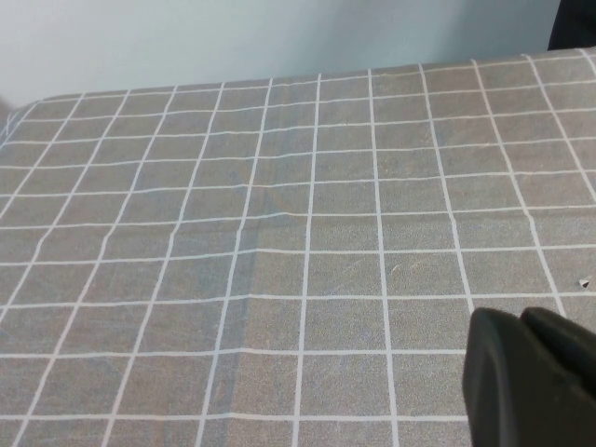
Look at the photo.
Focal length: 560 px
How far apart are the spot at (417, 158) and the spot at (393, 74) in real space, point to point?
13.8 cm
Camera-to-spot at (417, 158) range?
45.6 cm
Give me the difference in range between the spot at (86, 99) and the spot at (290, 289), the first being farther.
22.9 cm
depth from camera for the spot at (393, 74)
55.4 cm
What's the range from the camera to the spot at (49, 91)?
77.6 cm
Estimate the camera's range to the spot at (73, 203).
46.8 cm
